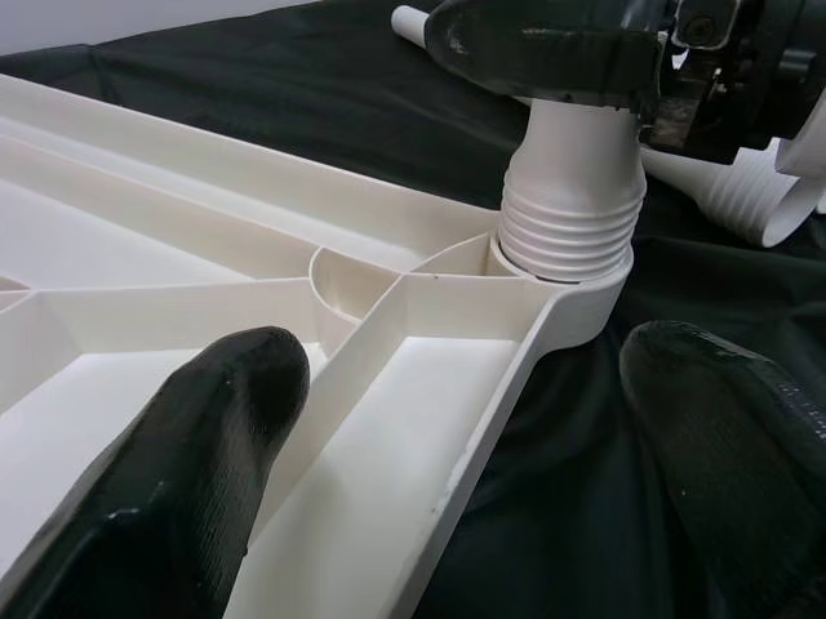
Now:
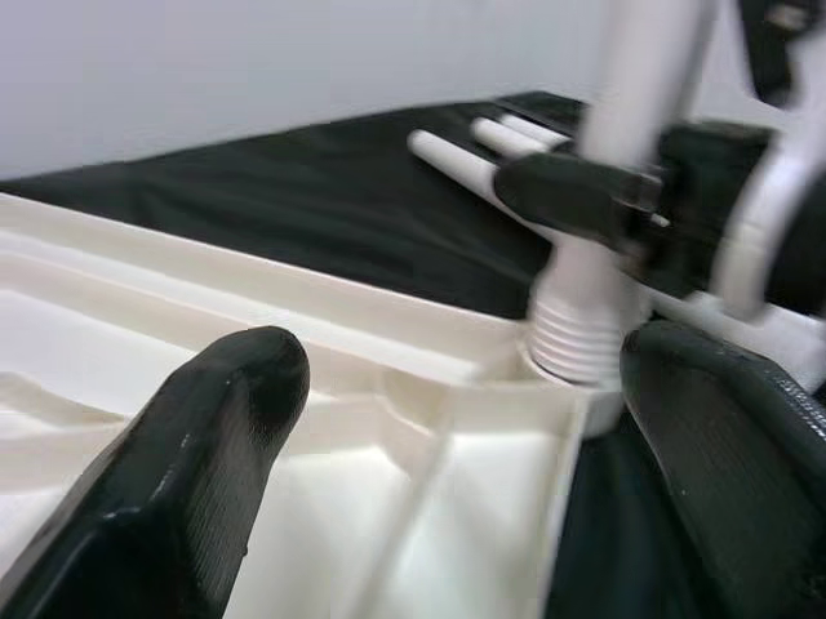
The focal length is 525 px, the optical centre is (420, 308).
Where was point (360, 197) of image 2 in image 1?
[332, 78]
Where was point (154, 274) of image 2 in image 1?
[92, 152]
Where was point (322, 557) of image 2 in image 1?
hidden
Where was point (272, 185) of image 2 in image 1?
[237, 65]
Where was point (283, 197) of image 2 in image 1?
[247, 78]
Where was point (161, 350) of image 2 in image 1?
[90, 227]
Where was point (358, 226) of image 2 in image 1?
[325, 107]
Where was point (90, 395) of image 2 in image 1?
[9, 272]
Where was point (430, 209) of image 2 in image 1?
[408, 90]
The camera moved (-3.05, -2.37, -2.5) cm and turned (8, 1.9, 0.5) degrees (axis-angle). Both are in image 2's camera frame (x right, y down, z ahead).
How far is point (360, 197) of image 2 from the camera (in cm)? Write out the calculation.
In image 1: (332, 78)
Lens distortion: small
Corrected for the turn = (332, 78) rotated by (-8, -1.9, -0.5) degrees = (317, 161)
Disparity in x = 317 - 360 = -43 px
Pixels from centre = 317 - 420 = -103 px
Depth = (focal length · move right - pixels from centre · move ahead) / disparity = (525 · (-3.05) - (-103) · (-2.5)) / (-43) = (-1601.25 - 257.5) / (-43) = -1858.75 / (-43) = 43.2 cm
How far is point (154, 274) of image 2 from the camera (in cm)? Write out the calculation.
In image 1: (92, 152)
Lens distortion: small
Corrected for the turn = (92, 152) rotated by (-8, -1.9, -0.5) degrees = (77, 230)
Disparity in x = 77 - 154 = -77 px
Pixels from centre = 77 - 420 = -343 px
Depth = (focal length · move right - pixels from centre · move ahead) / disparity = (525 · (-3.05) - (-343) · (-2.5)) / (-77) = (-1601.25 - 857.5) / (-77) = -2458.75 / (-77) = 31.9 cm
